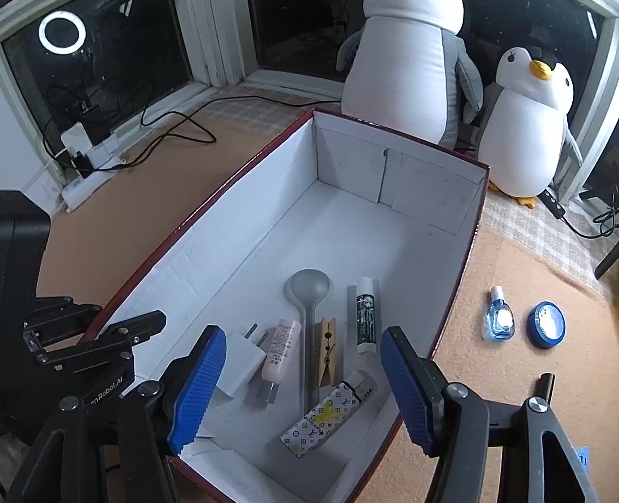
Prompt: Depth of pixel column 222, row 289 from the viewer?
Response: 0.282 meters

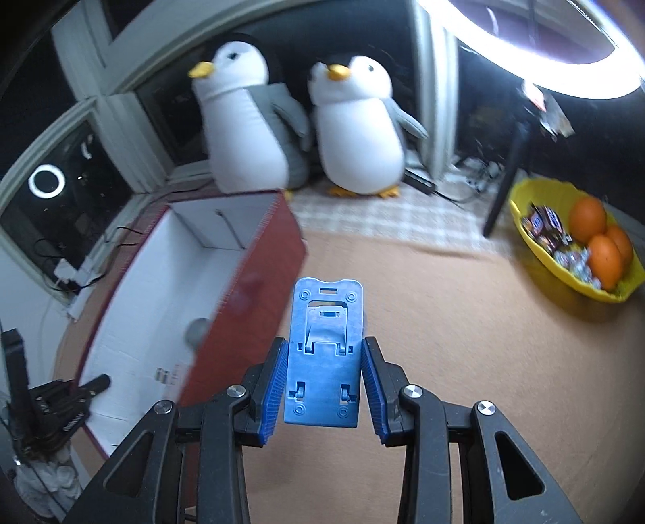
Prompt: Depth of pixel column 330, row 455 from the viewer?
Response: 0.185 meters

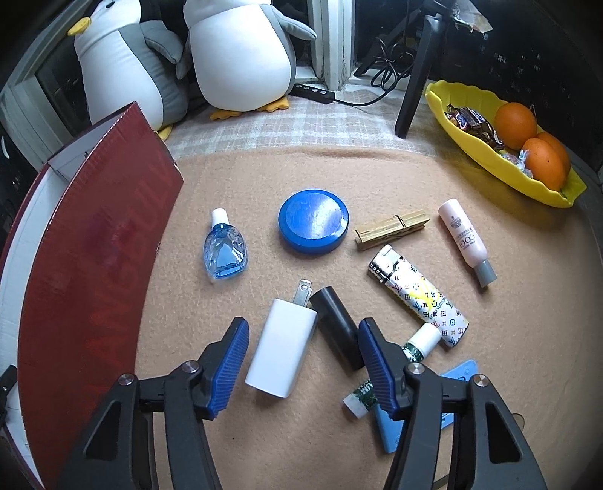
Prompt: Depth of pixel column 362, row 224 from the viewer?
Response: 0.170 meters

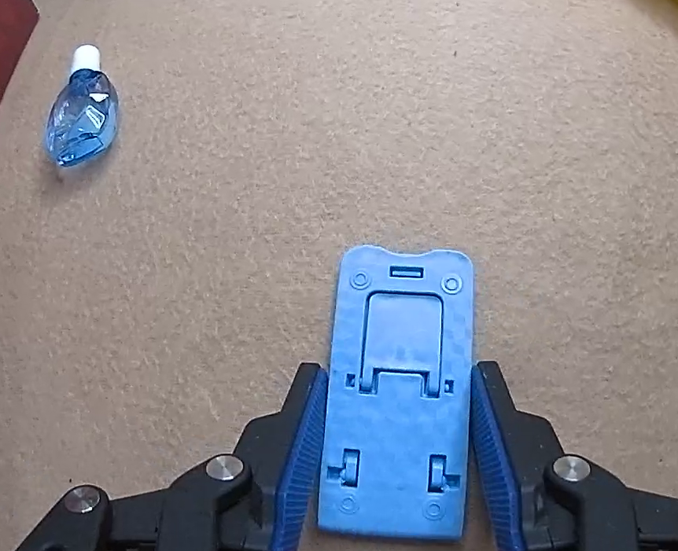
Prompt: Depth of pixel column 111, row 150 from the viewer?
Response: 0.165 meters

